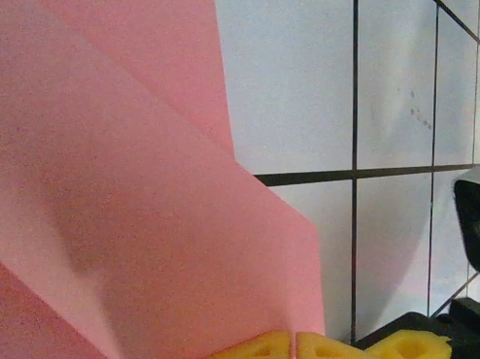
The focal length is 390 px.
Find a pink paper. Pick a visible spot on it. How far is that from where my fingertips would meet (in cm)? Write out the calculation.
Where the fingertips would meet: pixel (292, 349), depth: about 9.4 cm
Pink paper: pixel (120, 214), depth: about 7.0 cm
Ahead = object depth - fingertip depth = 7.0 - 9.4 = -2.4 cm
Right of the fingertips: about -3.2 cm
Down from the fingertips: about -3.3 cm
Distance = sqrt(ahead^2 + right^2 + down^2) = sqrt((-2.4)^2 + (-3.2)^2 + (-3.3)^2) = 5.2 cm
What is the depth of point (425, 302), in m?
0.248
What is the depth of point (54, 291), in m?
0.065
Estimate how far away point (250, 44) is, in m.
0.111
